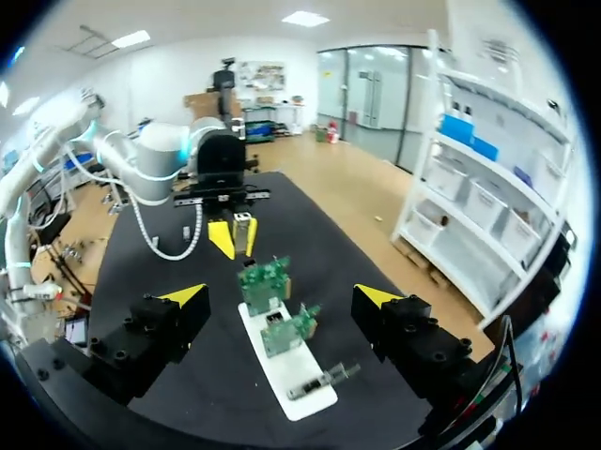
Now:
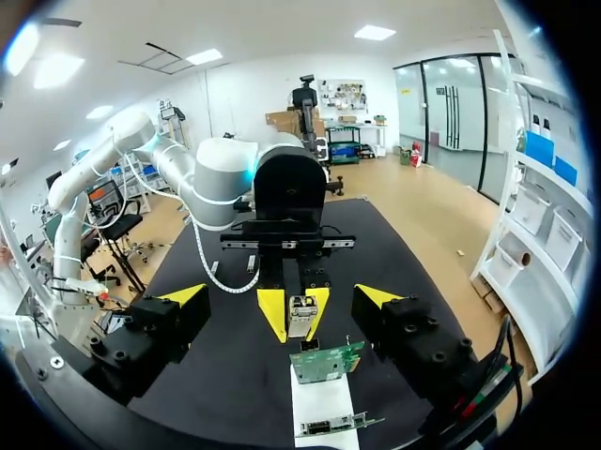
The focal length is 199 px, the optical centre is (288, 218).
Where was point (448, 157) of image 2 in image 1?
[365, 134]
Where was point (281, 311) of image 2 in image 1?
[228, 236]
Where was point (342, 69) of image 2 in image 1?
[263, 52]
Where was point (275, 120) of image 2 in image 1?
[193, 102]
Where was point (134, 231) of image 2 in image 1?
[65, 231]
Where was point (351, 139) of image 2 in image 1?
[267, 118]
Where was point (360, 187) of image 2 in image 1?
[275, 164]
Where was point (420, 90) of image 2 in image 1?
[342, 73]
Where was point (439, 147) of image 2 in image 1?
[356, 125]
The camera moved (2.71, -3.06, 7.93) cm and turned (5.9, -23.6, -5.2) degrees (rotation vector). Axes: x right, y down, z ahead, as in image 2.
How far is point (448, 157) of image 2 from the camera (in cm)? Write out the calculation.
In image 1: (365, 134)
Lens distortion: too large to triangulate
Depth by eye ~ 277.2 cm
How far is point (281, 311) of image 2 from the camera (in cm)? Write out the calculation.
In image 1: (228, 236)
Lens distortion: too large to triangulate
Depth by eye ~ 13.8 cm
